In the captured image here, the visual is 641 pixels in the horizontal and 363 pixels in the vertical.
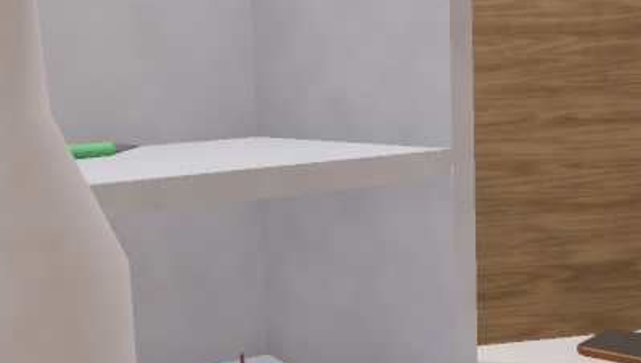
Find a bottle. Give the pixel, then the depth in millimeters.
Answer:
(13, 305), 236 millimeters

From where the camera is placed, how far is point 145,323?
26.17 inches

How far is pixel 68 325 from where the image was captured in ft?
0.804

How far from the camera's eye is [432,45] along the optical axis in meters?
0.506

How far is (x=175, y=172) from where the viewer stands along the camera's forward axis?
430 mm

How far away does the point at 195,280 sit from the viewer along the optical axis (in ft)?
2.246

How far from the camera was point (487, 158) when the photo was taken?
41.14 inches

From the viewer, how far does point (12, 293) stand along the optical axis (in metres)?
0.236
